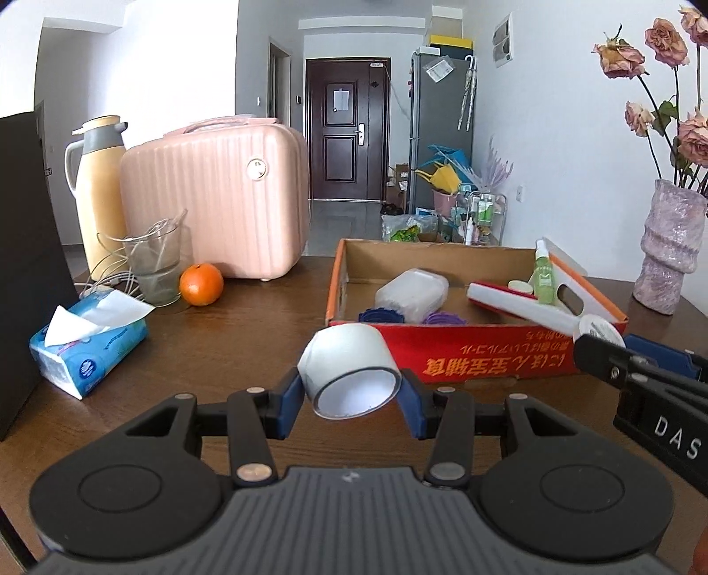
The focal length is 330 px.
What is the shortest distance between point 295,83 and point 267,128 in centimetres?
408.8

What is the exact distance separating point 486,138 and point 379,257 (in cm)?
227.9

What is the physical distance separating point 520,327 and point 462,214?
192.5cm

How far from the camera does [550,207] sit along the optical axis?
1.290 metres

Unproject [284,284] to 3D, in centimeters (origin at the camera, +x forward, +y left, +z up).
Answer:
(49.2, 10.1, 1.6)

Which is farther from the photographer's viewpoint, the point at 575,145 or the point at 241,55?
the point at 241,55

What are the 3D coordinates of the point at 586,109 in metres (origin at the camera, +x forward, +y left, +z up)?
(0.874, -0.896, 0.708)

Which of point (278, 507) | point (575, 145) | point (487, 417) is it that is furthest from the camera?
point (575, 145)

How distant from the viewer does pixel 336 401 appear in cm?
13.8

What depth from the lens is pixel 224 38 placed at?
1.921 m

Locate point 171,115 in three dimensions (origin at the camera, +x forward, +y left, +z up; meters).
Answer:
(2.230, 1.550, 1.547)

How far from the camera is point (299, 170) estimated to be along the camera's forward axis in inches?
18.18

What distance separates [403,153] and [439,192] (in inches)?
79.45

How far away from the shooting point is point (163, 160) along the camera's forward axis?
0.397 meters

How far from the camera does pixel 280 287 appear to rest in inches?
19.03

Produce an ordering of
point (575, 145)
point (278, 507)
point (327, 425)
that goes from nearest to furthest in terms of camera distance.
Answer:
1. point (278, 507)
2. point (327, 425)
3. point (575, 145)

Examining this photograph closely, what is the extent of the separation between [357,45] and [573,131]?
3.808 metres

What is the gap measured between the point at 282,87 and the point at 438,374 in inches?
160.56

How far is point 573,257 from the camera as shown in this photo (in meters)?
1.097

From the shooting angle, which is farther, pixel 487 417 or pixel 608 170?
pixel 608 170

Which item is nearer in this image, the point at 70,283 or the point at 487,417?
the point at 487,417

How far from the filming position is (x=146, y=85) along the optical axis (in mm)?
2089

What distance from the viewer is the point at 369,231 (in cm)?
334.5
